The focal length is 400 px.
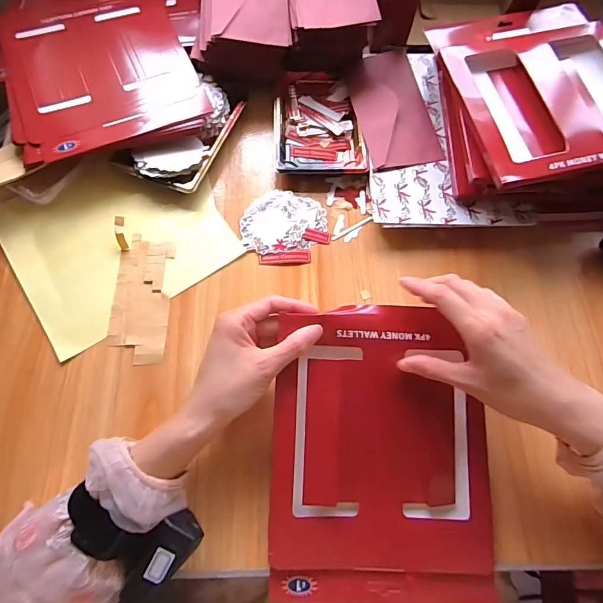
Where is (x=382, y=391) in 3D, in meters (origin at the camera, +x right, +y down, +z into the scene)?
(0.073, 0.082, 0.373)

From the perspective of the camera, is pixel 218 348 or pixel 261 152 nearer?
pixel 218 348

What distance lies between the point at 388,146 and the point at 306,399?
0.310m

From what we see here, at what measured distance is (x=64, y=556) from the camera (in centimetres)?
30.1

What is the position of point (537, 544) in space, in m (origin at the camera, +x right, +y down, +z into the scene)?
(0.208, 0.214, 0.369)

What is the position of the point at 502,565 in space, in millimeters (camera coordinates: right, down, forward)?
(181, 237, 377)

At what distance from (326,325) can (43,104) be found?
416 mm

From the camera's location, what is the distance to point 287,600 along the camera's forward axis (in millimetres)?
350

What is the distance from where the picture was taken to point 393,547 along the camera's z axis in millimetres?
364

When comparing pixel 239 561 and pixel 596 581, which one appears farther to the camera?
pixel 596 581

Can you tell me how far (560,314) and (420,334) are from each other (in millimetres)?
186

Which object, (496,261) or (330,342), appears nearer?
(330,342)

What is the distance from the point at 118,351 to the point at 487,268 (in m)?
0.413

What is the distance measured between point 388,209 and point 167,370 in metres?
0.296

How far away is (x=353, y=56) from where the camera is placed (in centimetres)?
52.7

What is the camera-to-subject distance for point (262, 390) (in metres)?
0.341

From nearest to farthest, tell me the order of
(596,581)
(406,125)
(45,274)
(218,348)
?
(218,348) → (45,274) → (406,125) → (596,581)

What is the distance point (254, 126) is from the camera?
515mm

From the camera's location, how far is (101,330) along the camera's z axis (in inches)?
16.73

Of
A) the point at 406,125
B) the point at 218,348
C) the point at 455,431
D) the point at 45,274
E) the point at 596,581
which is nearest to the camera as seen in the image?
the point at 218,348

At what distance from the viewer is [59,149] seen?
43.6cm

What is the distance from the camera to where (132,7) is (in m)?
0.527

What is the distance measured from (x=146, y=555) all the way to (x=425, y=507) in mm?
233
